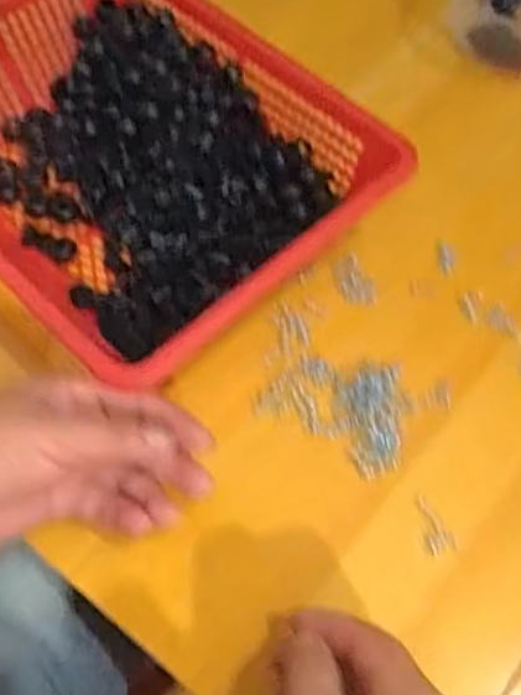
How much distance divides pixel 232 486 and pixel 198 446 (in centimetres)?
4.8

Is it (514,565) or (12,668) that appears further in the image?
(12,668)

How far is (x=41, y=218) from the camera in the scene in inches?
18.60

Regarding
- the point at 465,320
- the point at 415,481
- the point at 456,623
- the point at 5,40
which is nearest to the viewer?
the point at 456,623

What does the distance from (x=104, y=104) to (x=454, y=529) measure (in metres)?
0.36

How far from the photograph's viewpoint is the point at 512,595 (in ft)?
1.13

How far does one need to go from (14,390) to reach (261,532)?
0.480 ft

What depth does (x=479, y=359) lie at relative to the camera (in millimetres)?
415

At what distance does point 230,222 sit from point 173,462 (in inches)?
6.82

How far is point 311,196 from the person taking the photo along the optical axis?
440 mm

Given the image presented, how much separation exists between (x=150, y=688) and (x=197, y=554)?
15.1cm

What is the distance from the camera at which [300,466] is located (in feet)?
1.26

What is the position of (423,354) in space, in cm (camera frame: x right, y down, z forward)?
(9.9, 0.5, 41.6)

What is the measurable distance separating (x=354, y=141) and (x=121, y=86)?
6.57 inches

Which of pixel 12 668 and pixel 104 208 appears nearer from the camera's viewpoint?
pixel 12 668

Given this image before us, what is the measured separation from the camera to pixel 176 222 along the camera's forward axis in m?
0.45

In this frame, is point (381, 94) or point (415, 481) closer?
point (415, 481)

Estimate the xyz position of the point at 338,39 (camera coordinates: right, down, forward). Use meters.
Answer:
(0.080, -0.315, 0.727)

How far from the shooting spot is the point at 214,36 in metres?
0.48

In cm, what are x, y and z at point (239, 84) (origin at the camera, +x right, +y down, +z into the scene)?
(-1.4, -17.2, 46.6)

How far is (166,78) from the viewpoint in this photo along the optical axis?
478 millimetres

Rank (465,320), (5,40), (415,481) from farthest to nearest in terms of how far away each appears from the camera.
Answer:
1. (5,40)
2. (465,320)
3. (415,481)

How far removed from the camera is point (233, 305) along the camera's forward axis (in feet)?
1.15
